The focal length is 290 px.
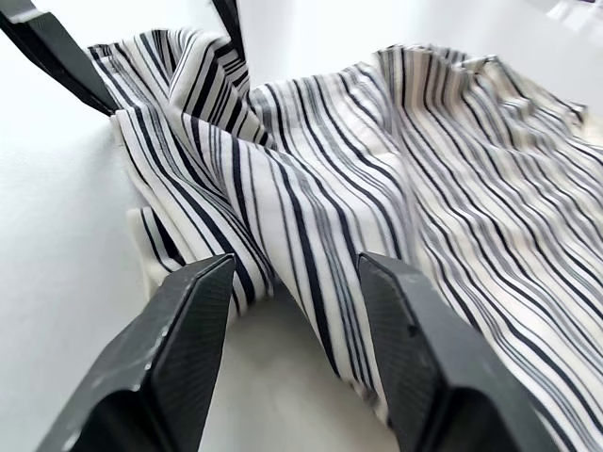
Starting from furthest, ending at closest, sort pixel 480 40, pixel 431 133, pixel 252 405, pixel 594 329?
pixel 480 40, pixel 431 133, pixel 594 329, pixel 252 405

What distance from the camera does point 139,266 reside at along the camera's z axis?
0.413 ft

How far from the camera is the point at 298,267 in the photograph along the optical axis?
119 mm

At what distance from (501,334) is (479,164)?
0.125m

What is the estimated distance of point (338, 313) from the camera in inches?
4.53

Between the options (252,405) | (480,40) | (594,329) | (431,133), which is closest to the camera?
(252,405)

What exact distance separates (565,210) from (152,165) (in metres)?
0.268

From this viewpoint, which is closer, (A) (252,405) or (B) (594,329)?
(A) (252,405)

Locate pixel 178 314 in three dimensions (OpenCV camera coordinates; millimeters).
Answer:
(-27, 16, 64)

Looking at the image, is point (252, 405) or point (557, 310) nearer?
point (252, 405)

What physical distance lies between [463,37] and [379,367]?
1.454 feet

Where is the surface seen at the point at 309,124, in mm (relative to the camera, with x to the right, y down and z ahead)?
(6, -75, 181)

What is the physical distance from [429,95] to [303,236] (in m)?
0.183

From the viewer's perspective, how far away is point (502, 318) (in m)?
0.154

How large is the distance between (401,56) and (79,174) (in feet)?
0.742

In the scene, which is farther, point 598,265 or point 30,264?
point 598,265

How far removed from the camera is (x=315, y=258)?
0.121 metres

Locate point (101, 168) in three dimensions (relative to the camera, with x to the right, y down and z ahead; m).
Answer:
(-0.109, -0.041, 0.157)

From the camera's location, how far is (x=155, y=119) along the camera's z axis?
5.79 inches

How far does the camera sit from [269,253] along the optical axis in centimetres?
12.0

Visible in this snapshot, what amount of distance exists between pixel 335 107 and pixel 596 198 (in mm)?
205

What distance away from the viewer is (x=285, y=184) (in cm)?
13.2

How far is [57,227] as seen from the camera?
13.3 centimetres
